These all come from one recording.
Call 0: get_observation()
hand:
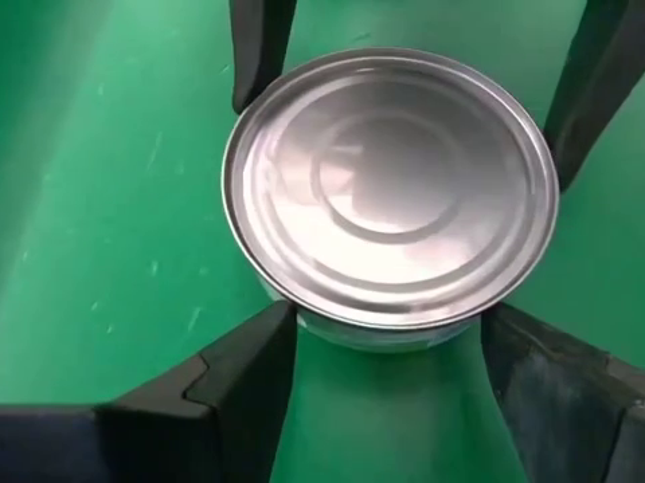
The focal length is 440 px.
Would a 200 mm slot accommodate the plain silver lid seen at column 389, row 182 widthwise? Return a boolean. True
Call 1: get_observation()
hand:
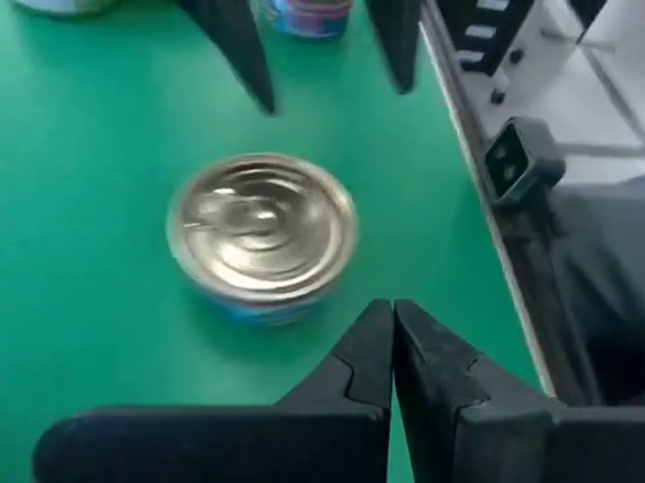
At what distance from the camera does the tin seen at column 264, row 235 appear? About 200 mm.
